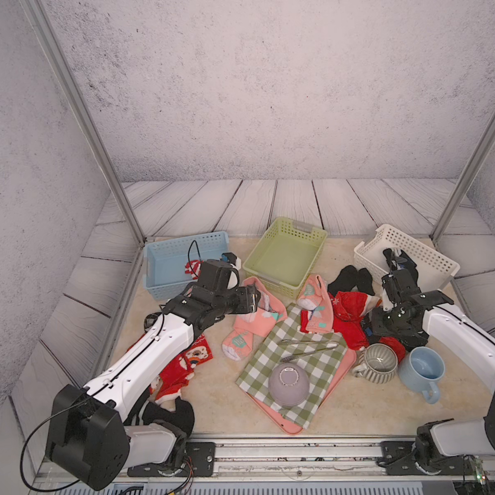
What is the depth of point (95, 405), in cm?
43.2
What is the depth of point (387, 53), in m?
0.796
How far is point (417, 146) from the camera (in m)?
0.989
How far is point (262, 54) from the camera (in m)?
0.800
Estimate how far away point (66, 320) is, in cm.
82.2
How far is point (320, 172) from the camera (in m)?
1.064
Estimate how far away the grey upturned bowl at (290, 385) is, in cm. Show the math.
Real span ≈ 11.0 cm
Edge pixels: (274, 370), (305, 400)
Span in pixels = sqrt((305 - 274)^2 + (400 - 370)^2) = 43 px
Focal length ≈ 310 px
Distance = focal length * real span / span in pixels = 310 * 11.0 / 43 = 79.3 cm
